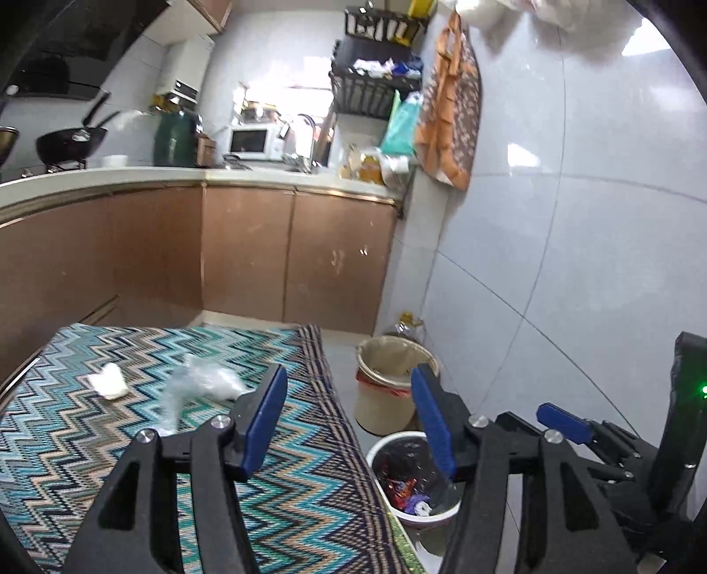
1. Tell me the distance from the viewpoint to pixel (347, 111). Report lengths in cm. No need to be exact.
137 cm
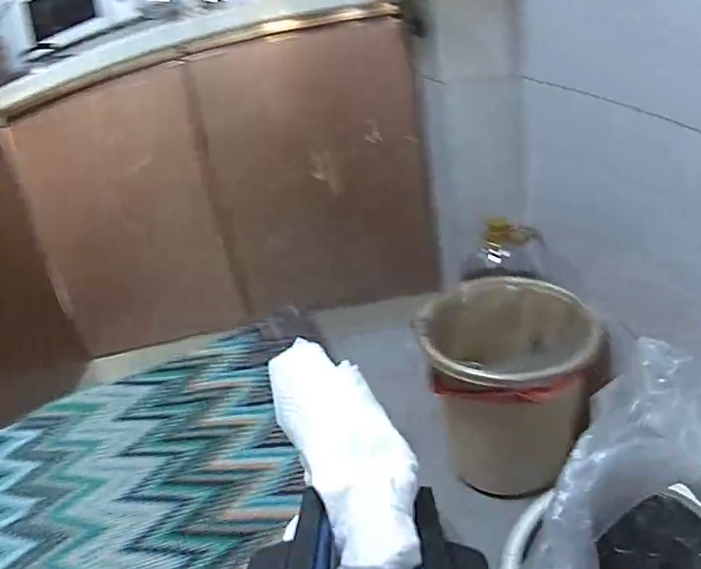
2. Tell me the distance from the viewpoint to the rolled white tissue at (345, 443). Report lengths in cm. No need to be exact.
11 cm
